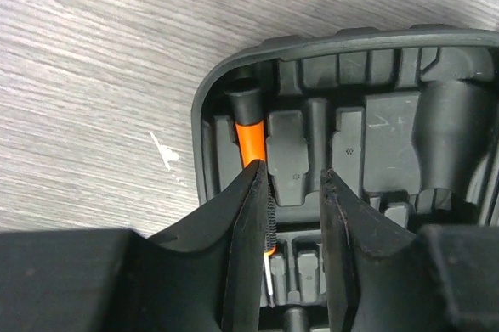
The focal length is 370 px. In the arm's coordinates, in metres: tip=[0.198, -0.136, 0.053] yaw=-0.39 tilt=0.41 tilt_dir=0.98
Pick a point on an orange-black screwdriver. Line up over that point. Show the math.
Orange-black screwdriver: at (250, 140)
Spot straight below the gripper: (289, 153)
Gap right in the picture ≈ -0.017 m
Gap up in the picture ≈ 0.008 m
Picture right, in the arm's axes = (cos(yaw), sin(yaw)) = (cos(-0.39), sin(-0.39)) = (0.925, -0.380)
Picture up, in the arm's axes = (-sin(yaw), cos(yaw)) = (0.380, 0.925)
Move = gap right * picture right + gap up * picture up = -0.017 * (0.925, -0.380) + 0.008 * (0.380, 0.925) = (-0.013, 0.014) m
New position = tip + move = (0.198, -0.136) + (-0.013, 0.014) = (0.185, -0.122) m
Length of the move = sqrt((-0.013)^2 + 0.014^2) = 0.019 m
Lined up before the move (within 0.02 m)? 0.019 < 0.02, so yes
